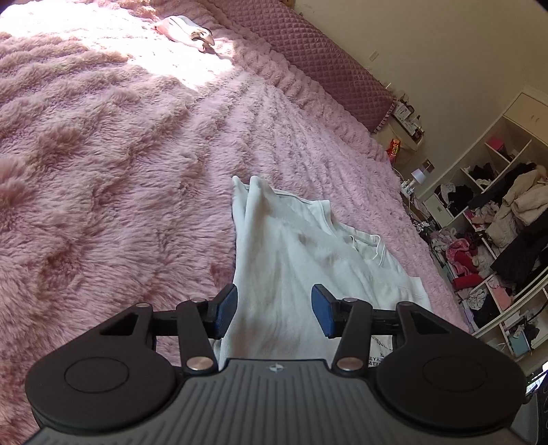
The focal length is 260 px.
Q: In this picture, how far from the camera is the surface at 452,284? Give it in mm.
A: 1839 millimeters from the camera.
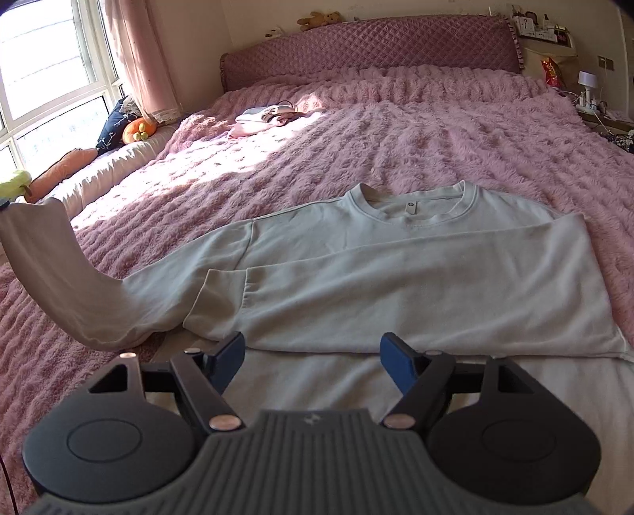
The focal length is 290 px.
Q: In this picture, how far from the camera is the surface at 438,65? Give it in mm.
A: 1314 millimeters from the camera.
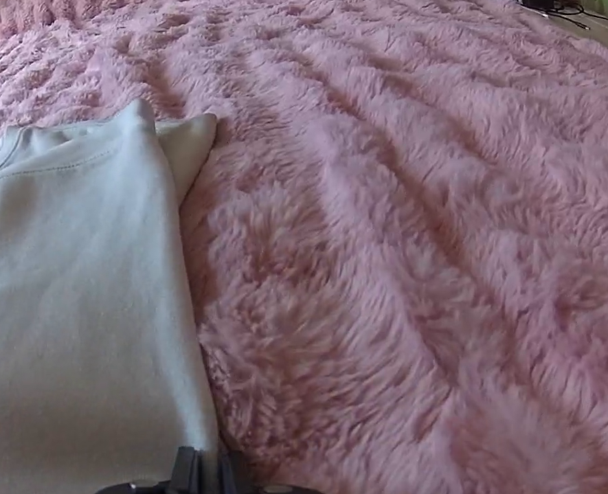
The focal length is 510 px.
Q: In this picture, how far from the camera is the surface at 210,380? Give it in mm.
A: 163 millimeters from the camera.
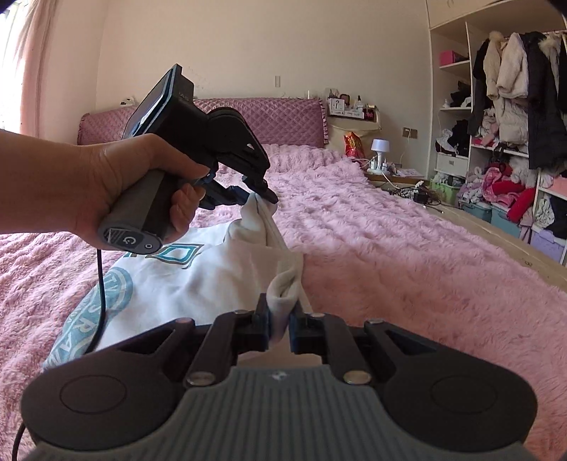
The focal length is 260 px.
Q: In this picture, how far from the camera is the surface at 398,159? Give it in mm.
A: 2248 millimeters from the camera.
